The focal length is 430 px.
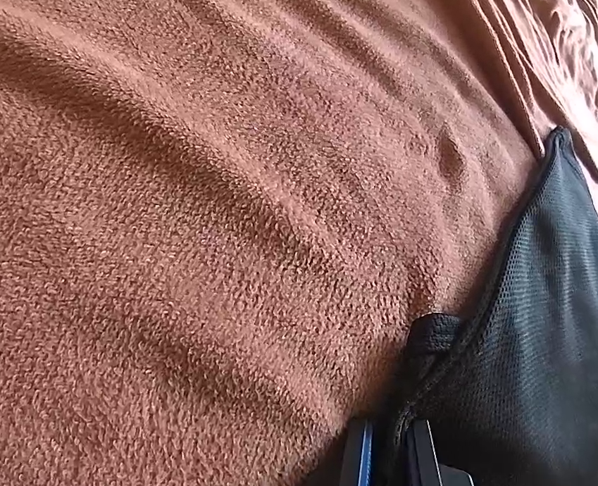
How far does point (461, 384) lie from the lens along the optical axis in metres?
0.118

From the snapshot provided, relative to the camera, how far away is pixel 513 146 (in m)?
0.219

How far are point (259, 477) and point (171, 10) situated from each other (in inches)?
5.06

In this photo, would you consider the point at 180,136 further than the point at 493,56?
No

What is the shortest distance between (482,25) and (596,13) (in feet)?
2.196

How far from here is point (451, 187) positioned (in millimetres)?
170

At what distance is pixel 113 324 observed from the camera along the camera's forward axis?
0.081 metres

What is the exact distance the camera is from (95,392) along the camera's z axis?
0.245 feet

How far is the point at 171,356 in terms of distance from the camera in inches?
3.39

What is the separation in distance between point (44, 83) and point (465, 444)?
0.151m

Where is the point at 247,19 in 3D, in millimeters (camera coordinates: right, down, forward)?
(-19, -73, 127)

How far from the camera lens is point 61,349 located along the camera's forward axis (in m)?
0.074

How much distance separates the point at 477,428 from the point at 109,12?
164mm

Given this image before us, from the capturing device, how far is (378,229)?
5.34 inches

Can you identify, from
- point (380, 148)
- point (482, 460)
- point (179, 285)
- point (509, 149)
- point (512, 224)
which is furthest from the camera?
point (509, 149)

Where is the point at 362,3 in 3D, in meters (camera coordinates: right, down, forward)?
(0.023, -0.110, 0.174)

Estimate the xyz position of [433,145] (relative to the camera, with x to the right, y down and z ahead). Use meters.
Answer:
(0.055, -0.043, 0.175)

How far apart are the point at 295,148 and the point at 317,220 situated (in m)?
0.023

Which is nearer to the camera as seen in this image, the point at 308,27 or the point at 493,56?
the point at 308,27

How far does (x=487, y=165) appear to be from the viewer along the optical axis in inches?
7.72

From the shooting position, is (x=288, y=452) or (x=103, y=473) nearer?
(x=103, y=473)

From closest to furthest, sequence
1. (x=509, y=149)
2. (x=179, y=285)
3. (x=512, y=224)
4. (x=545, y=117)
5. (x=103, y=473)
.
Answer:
(x=103, y=473) → (x=179, y=285) → (x=512, y=224) → (x=509, y=149) → (x=545, y=117)

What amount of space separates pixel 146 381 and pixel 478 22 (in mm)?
254
